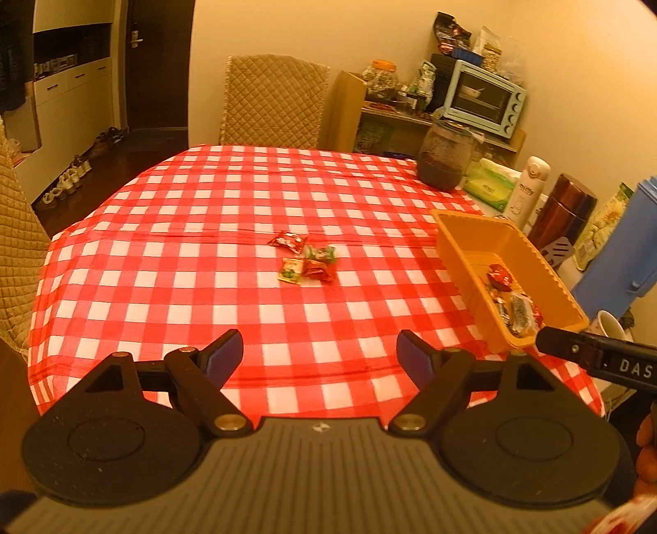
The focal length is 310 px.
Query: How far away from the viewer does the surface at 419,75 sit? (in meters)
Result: 1.265m
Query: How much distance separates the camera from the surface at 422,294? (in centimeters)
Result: 42.5cm
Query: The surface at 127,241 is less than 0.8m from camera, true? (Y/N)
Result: Y
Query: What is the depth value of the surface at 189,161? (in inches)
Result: 24.7in
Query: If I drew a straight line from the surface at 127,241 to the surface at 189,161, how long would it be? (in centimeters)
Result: 30.4cm
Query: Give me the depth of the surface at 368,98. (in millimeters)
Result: 1224mm
